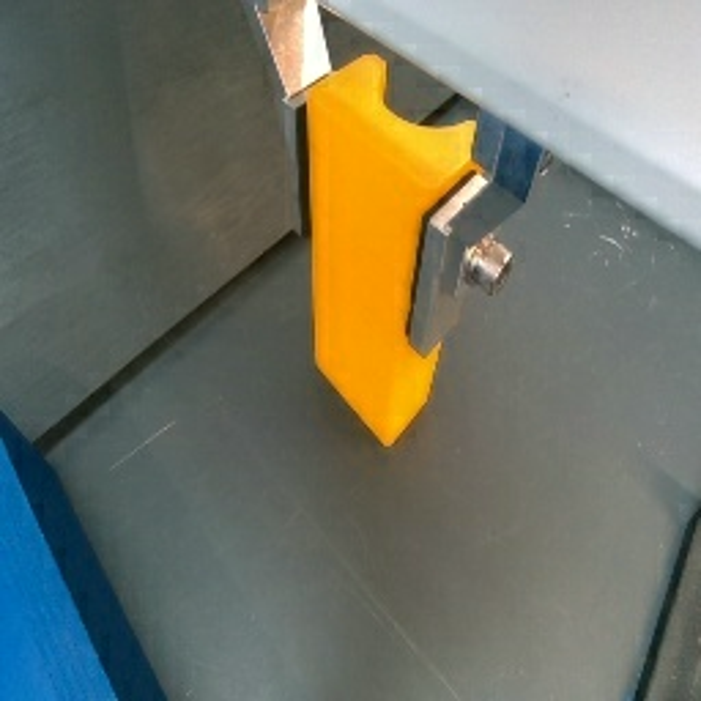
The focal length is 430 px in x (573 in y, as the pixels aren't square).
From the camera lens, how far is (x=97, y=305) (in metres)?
0.18

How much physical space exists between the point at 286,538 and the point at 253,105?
0.16m

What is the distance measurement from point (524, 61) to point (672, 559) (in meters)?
0.17

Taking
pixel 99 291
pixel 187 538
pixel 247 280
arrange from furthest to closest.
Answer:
pixel 247 280 > pixel 99 291 > pixel 187 538

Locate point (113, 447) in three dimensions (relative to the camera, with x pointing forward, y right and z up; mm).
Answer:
(183, -98, -30)

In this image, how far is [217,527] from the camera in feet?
0.55

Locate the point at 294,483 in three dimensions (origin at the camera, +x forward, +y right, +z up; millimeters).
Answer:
(176, -20, -40)

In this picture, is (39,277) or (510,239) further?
(510,239)

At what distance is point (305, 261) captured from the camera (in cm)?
23.8

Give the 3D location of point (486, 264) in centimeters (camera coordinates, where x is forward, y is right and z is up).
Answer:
(10.6, 3.5, 1.7)

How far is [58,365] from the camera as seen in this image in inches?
7.00

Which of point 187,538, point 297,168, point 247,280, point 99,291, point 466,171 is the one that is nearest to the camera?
point 466,171

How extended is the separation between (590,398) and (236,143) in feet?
0.64

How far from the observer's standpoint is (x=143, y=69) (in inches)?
7.65

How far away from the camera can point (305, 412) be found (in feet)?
0.63

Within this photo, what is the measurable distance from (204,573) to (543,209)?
0.24 m

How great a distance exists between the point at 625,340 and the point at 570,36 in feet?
0.62

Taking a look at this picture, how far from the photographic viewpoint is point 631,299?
0.23 m

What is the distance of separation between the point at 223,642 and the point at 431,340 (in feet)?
0.35

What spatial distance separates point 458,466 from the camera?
180 millimetres

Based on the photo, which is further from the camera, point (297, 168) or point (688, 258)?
point (688, 258)

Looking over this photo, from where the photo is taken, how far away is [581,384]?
20.1cm

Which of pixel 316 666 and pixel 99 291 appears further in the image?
pixel 99 291
